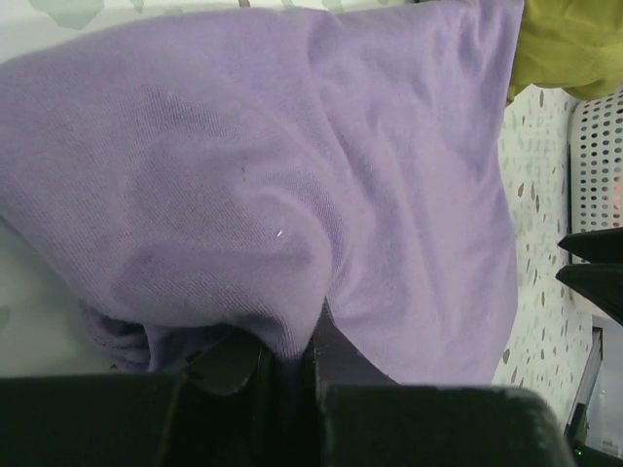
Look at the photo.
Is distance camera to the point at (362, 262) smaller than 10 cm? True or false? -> False.
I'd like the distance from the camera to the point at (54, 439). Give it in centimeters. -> About 3.0 cm.
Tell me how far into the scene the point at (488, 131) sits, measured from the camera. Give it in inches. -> About 9.5 in.
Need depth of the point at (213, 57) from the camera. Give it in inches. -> About 4.5 in.
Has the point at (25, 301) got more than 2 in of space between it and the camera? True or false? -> True.
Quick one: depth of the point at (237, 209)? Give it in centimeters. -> About 10.0 cm.
